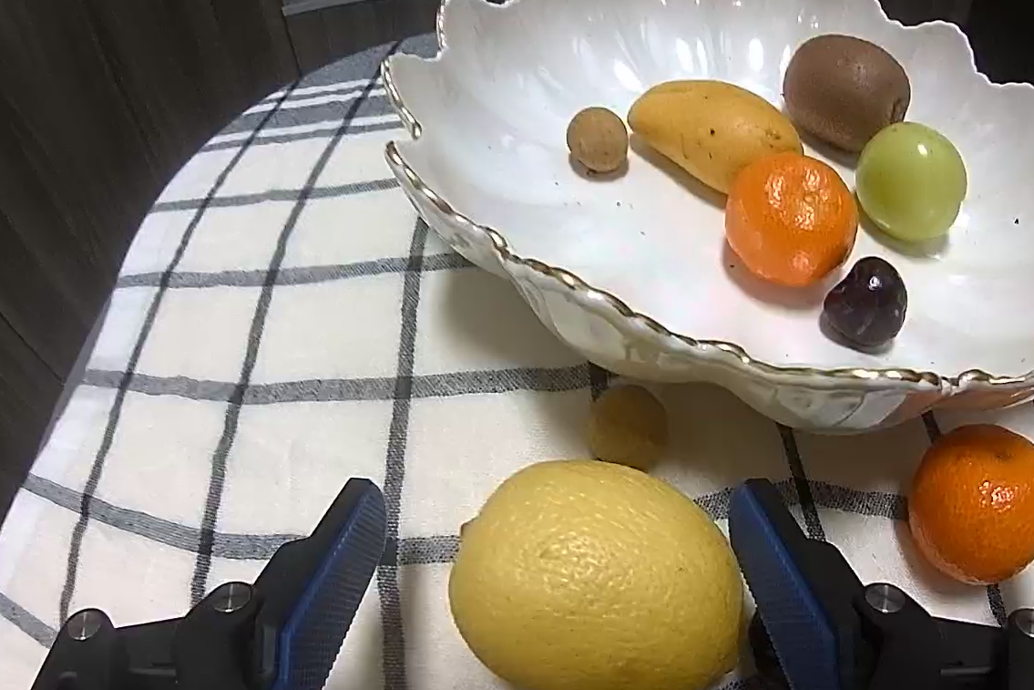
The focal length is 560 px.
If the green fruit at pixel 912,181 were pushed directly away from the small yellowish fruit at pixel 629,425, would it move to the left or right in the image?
right
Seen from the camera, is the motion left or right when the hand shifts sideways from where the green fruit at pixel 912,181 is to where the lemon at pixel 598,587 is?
left
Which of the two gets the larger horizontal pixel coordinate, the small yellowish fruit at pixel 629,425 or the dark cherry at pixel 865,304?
the dark cherry
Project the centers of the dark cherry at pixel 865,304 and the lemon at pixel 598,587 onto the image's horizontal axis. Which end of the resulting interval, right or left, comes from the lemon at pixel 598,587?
left
